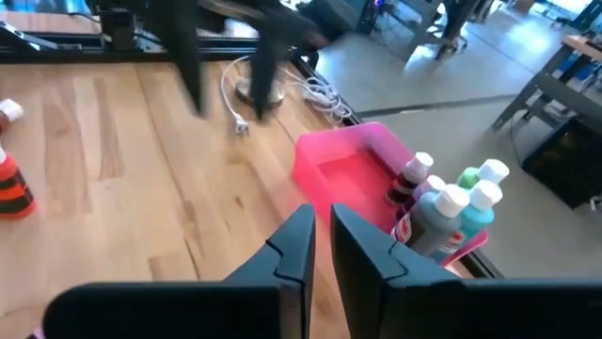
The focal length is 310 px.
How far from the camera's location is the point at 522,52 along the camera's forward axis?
13.991 ft

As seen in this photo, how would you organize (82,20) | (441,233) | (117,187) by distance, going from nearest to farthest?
1. (441,233)
2. (117,187)
3. (82,20)

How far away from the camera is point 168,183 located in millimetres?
419

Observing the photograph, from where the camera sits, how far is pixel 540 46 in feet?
15.38

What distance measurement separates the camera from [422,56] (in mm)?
3473

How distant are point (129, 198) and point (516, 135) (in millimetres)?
3191

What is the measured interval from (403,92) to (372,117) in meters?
0.63

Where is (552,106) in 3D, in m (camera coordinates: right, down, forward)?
(2.228, -0.522, 2.660)

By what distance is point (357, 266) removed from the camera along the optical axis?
8.0 centimetres

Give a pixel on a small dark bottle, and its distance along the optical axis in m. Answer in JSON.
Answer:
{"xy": [405, 184], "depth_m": 0.468}

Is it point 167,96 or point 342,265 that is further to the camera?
point 167,96

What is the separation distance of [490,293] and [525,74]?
4.92m

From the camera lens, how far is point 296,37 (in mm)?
214

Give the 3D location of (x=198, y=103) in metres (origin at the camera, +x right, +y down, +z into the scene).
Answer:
(-0.063, -0.040, 0.192)

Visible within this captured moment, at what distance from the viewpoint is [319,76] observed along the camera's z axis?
0.69 metres

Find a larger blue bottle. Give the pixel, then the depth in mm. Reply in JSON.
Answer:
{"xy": [442, 221], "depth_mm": 314}

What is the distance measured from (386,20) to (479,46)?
170.1 cm

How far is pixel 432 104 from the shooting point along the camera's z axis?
2.72 meters

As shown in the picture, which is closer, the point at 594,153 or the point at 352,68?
the point at 594,153
